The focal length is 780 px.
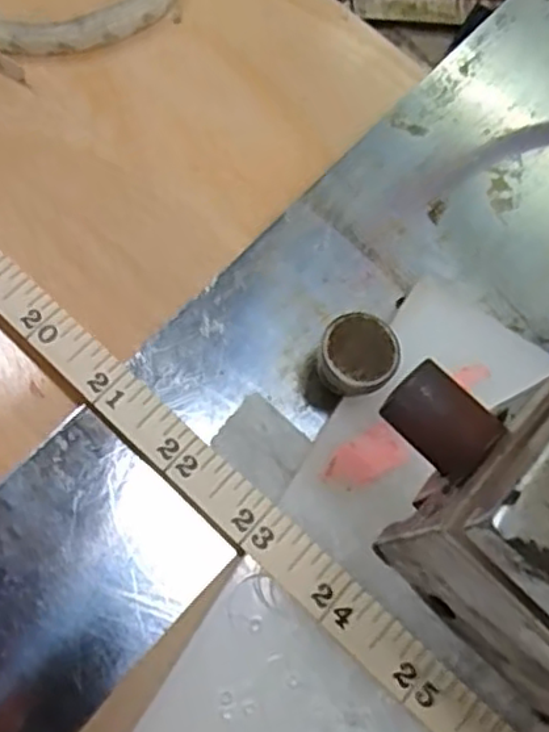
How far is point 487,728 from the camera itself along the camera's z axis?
0.617ft

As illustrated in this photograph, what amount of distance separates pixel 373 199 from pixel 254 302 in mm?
51

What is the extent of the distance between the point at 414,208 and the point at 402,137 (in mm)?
26

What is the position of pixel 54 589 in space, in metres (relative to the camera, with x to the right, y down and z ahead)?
(-0.054, 0.053, 0.190)

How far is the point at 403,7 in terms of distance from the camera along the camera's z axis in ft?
0.96

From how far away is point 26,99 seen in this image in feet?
0.78

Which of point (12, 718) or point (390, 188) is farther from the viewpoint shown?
point (390, 188)

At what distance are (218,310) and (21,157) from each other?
8.1 cm

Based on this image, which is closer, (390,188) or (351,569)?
(351,569)

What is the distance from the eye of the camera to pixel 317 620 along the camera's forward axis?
0.19m

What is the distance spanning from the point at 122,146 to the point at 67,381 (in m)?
0.08

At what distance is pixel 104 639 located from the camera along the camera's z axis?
18.9cm

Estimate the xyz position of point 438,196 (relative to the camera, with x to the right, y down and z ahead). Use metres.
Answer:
(0.050, -0.053, 0.238)

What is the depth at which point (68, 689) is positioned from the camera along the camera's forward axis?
0.609 feet

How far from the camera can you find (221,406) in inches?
8.30

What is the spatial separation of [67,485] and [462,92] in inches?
6.88

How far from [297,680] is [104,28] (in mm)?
200

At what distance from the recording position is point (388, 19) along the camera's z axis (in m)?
0.29

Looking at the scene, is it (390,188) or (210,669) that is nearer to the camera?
(210,669)

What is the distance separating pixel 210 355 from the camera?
214mm

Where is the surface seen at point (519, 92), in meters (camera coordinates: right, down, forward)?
(0.081, -0.091, 0.254)
